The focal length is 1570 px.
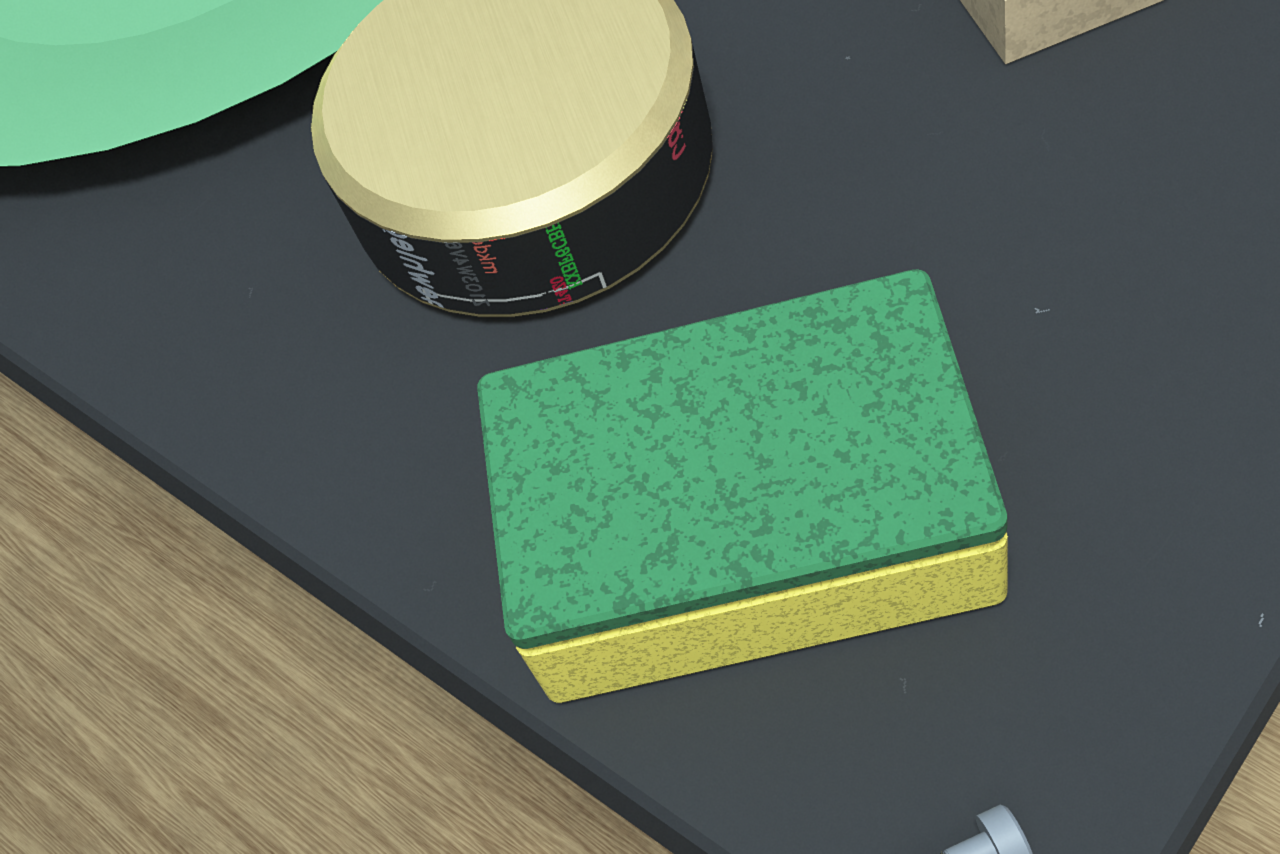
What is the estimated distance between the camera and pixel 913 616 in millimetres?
283

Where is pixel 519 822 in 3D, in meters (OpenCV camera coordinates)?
(-0.096, 0.314, 1.244)

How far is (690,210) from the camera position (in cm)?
34.3

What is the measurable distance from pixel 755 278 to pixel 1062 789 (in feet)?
0.413

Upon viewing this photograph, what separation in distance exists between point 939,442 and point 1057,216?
84 millimetres

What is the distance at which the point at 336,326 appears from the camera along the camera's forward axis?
352 mm

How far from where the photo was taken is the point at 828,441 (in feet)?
0.901

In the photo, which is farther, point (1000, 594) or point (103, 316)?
point (103, 316)

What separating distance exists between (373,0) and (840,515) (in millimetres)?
195

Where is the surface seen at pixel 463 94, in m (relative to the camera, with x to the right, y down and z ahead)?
(-0.038, -0.071, 0.333)

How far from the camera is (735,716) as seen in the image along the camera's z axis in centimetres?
28.5

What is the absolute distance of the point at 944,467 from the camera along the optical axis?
0.877ft

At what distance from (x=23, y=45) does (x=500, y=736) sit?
36.94 inches

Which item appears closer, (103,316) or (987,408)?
(987,408)

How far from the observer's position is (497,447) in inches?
11.34

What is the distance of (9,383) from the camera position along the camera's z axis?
1599mm

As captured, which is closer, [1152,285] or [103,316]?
[1152,285]
